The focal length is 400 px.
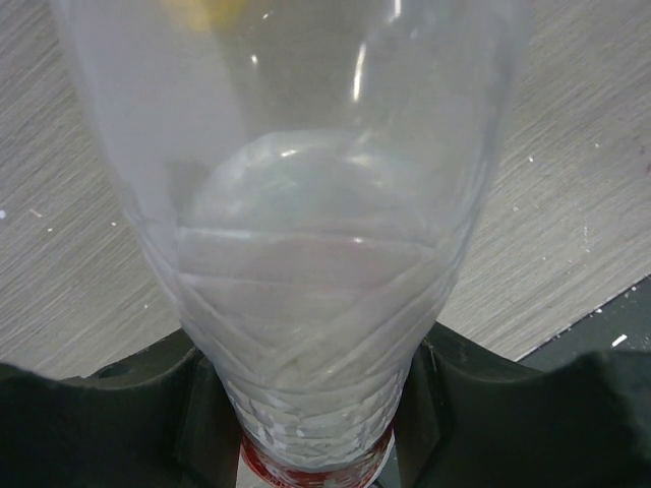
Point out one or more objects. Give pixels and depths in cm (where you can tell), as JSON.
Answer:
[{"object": "clear bottle", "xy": [306, 305]}, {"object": "table", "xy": [570, 203], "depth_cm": 30.3}]

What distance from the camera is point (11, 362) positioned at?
34.4 centimetres

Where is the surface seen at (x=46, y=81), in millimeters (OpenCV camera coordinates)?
(-223, -131, 314)

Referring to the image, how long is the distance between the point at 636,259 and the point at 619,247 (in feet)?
0.052

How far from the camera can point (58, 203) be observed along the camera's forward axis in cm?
32.5

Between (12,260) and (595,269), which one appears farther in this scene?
(12,260)

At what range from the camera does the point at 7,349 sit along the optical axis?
1.126ft

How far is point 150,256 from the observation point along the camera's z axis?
1.073 feet

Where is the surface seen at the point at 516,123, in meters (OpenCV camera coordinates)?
(0.143, -0.093, 0.299)

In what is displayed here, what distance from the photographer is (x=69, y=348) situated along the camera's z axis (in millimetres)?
340

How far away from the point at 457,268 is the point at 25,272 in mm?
359

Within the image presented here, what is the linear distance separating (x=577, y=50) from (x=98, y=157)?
0.377 metres

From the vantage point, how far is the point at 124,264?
32.8 cm

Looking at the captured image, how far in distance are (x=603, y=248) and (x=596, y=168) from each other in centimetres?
6.2

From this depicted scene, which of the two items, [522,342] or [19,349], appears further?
[19,349]

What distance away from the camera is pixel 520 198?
30.5 cm

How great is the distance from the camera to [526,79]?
295mm
